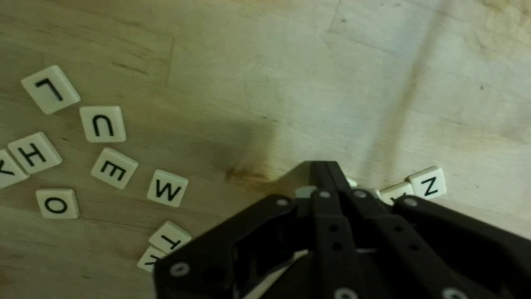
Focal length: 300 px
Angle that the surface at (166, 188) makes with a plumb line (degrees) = 89
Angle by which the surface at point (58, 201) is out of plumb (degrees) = 88
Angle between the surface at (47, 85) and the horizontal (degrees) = 4
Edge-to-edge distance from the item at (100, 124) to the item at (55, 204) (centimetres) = 3
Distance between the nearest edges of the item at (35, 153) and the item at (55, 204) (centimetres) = 1
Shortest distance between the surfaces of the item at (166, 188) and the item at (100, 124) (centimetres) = 2
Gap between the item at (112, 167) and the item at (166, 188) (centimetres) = 1
